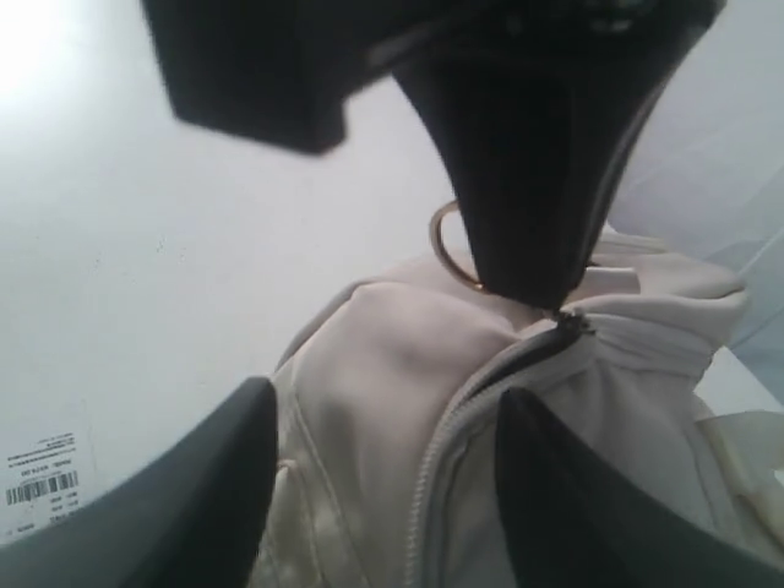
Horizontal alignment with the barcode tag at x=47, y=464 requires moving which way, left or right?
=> Hmm, left.
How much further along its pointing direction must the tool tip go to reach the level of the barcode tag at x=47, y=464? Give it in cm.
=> Around 14.5 cm to go.
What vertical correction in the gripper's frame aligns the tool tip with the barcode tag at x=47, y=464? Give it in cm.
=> It's 12.1 cm down in the gripper's frame.
